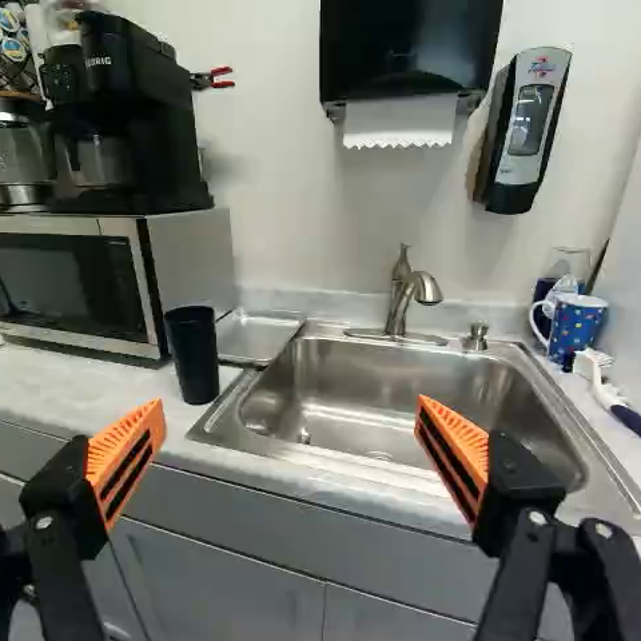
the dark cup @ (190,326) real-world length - 18.0 centimeters
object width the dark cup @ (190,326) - 7.2 centimeters
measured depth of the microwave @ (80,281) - 66.4 centimeters
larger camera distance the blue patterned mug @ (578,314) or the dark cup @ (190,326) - the blue patterned mug
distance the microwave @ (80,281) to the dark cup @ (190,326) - 32.5 centimeters
